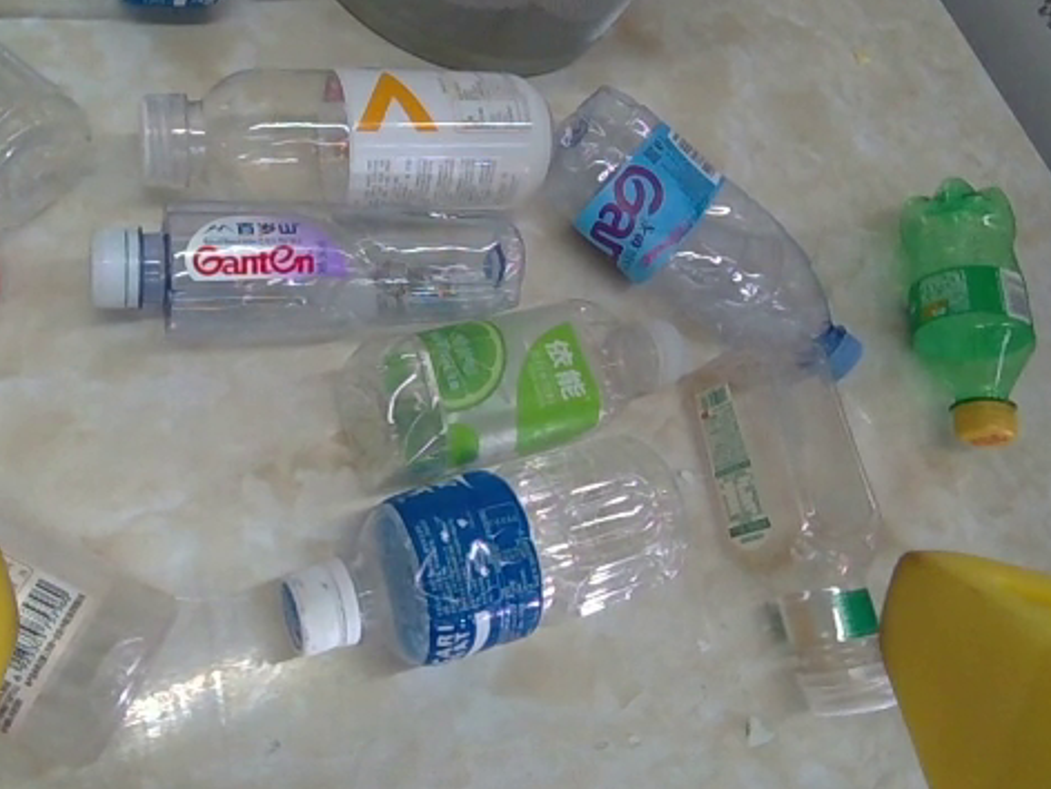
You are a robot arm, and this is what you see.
After a 90-degree clockwise rotation of the image, is the green-labelled bottle located at (969,306) positioned below or above the blue-labelled bottle located at (468,562)? below
With y growing downward, would a filter keeping objects whose y is greater than the y of the green-labelled bottle located at (969,306) keep the blue-labelled bottle located at (468,562)? yes
Looking at this photo, which side of the green-labelled bottle located at (969,306) holds the blue-labelled bottle located at (468,562), left or right? left
